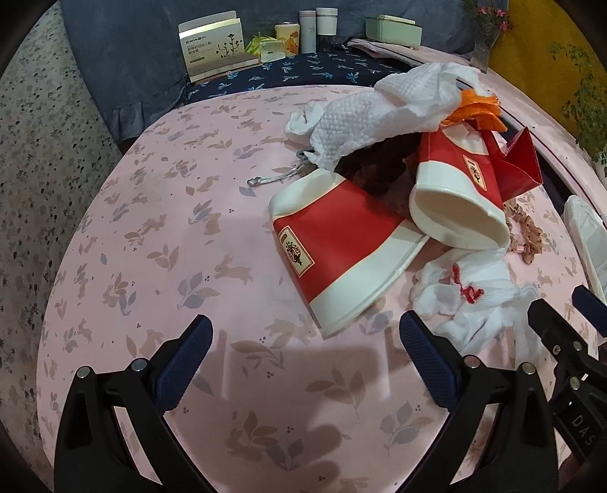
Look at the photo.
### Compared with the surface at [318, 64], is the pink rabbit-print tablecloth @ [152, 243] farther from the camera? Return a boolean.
False

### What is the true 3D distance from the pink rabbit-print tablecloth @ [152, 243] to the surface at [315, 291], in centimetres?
Roughly 15.4 centimetres

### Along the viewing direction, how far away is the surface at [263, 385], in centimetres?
Roughly 11.7 centimetres

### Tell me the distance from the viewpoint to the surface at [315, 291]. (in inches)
Roughly 4.8 inches

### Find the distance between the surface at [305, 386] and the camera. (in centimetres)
Roughly 11.7 centimetres

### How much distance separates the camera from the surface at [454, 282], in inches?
Roughly 5.0 inches

